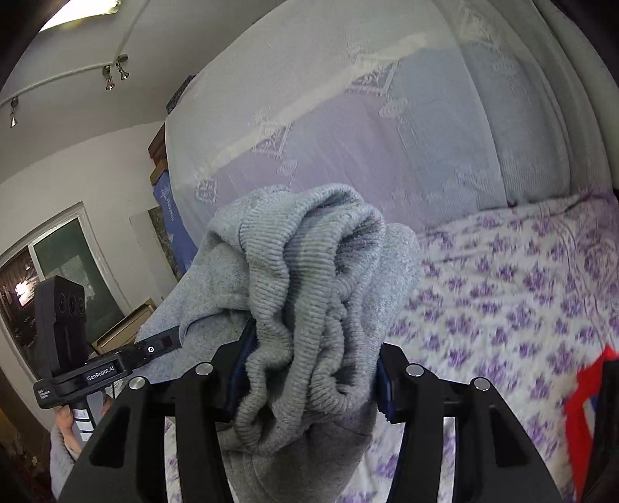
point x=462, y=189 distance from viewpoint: 21.3 in
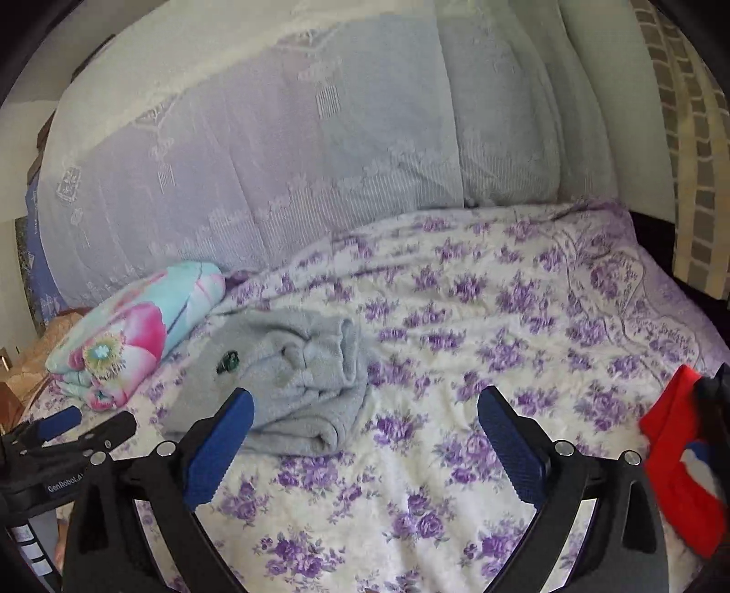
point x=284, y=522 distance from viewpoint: 7.1 in
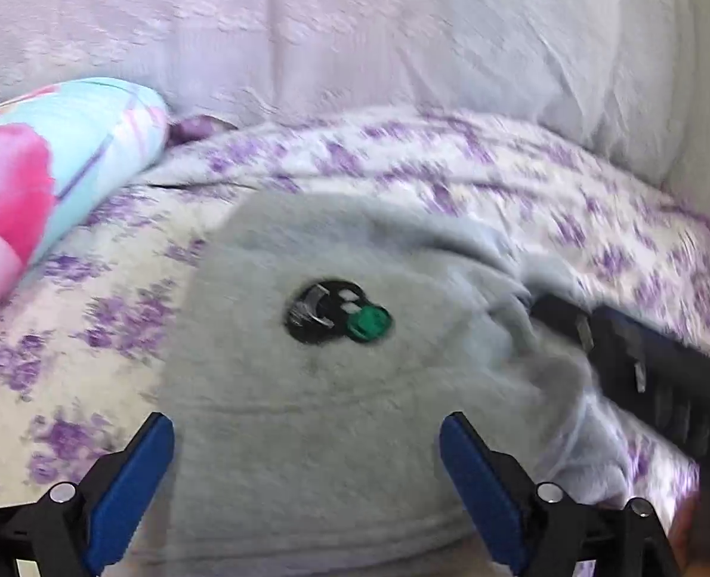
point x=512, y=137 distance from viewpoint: 15.6 in
